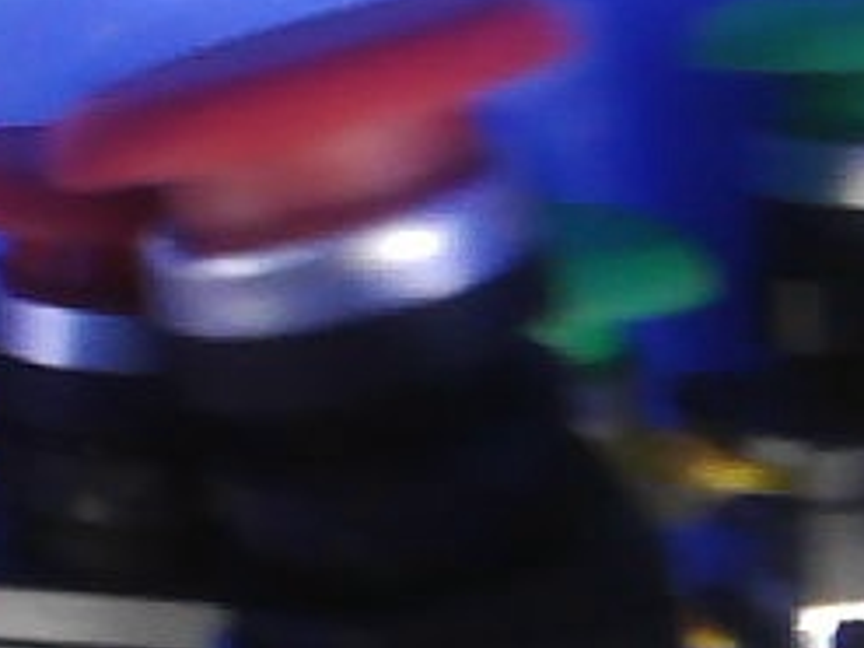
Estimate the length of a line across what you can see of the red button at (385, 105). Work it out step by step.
Physical size ~ 3.3 cm
Opposite edges: (104, 188), (561, 54)
Apparent size = sqrt((561 - 104)**2 + (188 - 54)**2) = 476 px
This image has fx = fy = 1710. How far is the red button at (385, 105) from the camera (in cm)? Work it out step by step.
Distance from the camera = focal length * physical size / apparent size = 1710 * 3.3 / 476 = 11.9 cm
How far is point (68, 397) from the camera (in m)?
0.149
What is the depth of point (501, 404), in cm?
12.0
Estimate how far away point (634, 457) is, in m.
0.155
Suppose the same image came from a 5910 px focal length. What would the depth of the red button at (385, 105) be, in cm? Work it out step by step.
Distance from the camera = focal length * physical size / apparent size = 5910 * 3.3 / 476 = 41.0 cm
